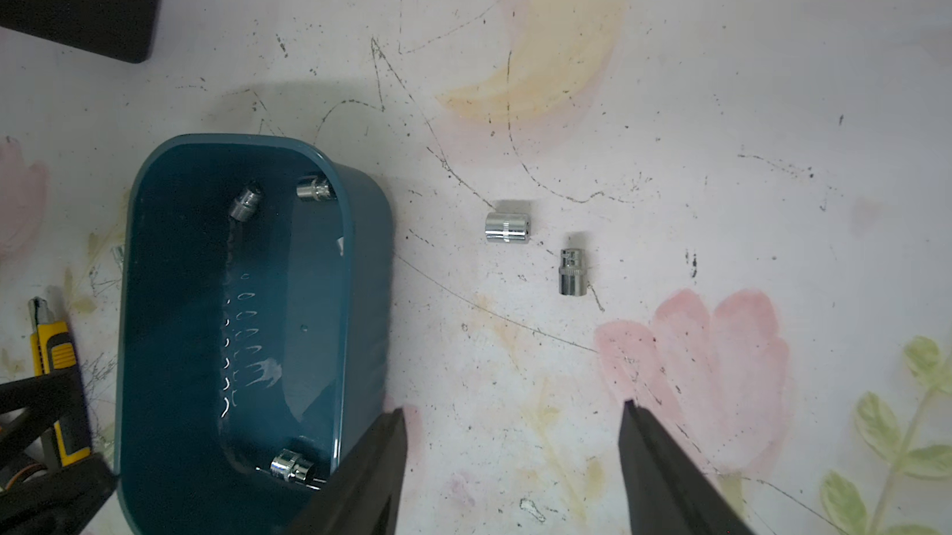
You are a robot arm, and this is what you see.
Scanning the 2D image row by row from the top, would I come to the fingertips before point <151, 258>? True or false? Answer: False.
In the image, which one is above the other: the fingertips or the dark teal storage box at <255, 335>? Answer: In the image, the dark teal storage box at <255, 335> is above the fingertips.
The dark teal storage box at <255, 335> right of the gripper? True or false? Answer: false
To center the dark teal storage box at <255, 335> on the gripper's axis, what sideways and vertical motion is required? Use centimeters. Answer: It's 19.6 cm to the left and 12.4 cm down in the gripper's frame.
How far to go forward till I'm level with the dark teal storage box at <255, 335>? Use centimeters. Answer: 16.3 cm along the approach axis.
